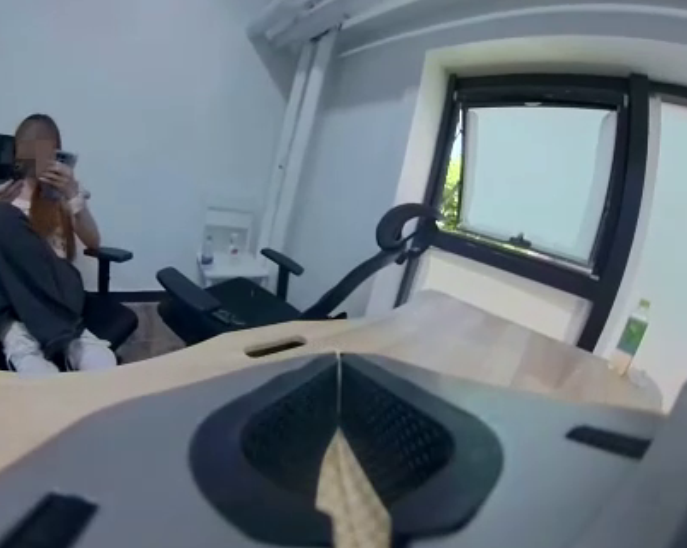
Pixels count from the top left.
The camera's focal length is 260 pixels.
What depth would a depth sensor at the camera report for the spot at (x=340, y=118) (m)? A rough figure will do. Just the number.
1.3
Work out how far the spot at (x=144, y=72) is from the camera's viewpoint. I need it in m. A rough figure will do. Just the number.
0.9
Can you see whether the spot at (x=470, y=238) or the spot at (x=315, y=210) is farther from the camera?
spot at (x=315, y=210)
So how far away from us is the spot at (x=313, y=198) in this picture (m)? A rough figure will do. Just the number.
1.5
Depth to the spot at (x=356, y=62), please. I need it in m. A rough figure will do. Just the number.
1.2
